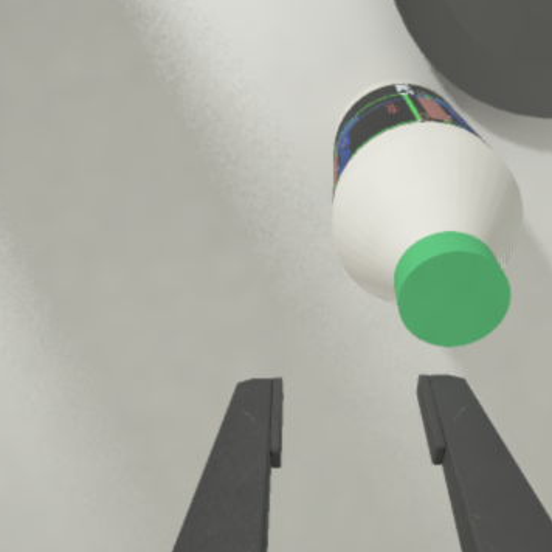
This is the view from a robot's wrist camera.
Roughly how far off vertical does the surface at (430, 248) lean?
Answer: Roughly 1°
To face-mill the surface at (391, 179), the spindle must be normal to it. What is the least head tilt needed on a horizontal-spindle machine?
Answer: Roughly 31°
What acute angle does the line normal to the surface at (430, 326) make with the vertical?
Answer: Roughly 0°
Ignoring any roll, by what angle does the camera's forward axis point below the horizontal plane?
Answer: Roughly 61°
